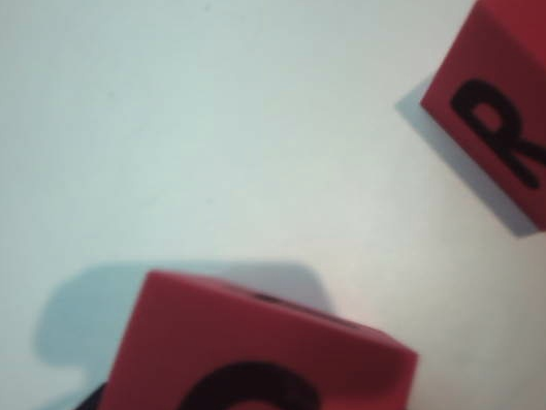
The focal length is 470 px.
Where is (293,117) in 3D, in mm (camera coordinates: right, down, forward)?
(6, -26, 141)

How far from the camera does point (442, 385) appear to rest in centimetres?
12.5

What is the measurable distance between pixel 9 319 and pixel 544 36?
0.15 meters

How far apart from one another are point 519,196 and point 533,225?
0.43 inches

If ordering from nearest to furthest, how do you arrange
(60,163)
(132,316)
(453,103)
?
(132,316) < (453,103) < (60,163)

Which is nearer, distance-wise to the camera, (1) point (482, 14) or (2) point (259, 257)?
(1) point (482, 14)

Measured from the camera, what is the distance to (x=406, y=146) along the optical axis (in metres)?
0.14

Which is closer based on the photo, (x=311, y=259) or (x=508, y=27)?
(x=508, y=27)

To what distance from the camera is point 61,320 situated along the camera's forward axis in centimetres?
13.7

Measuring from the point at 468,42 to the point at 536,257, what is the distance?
0.213 feet

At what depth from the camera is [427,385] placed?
4.91 inches

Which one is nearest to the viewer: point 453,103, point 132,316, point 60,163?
point 132,316

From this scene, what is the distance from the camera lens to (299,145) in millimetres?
140

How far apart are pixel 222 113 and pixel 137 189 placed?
1.35 inches

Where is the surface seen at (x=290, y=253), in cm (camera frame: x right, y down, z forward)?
(0.5, 1.4, 13.4)

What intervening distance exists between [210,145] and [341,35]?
0.171ft

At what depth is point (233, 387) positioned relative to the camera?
0.251 ft

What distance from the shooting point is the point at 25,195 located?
144 millimetres

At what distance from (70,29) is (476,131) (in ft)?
0.41

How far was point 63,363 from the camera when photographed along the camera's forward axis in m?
0.14

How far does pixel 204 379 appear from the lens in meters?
0.08

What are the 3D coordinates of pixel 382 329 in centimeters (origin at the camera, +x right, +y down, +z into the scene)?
(3.0, 3.5, 12.8)

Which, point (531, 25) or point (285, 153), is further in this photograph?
point (285, 153)
